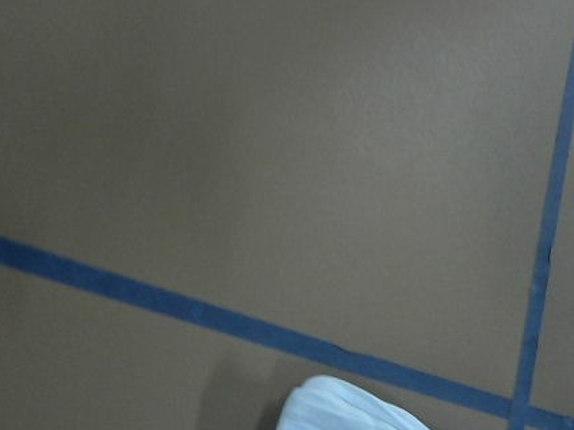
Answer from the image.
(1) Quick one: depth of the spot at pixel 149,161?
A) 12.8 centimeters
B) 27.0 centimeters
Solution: B) 27.0 centimeters
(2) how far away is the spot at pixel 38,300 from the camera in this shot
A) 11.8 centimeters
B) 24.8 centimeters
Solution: B) 24.8 centimeters
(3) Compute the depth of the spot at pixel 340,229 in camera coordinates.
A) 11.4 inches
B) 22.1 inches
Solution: A) 11.4 inches
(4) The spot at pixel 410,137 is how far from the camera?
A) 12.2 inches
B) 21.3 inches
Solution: A) 12.2 inches
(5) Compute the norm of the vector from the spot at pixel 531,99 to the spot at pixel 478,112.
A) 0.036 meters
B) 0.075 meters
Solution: A) 0.036 meters
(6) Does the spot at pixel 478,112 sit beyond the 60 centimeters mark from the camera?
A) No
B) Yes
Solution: A) No
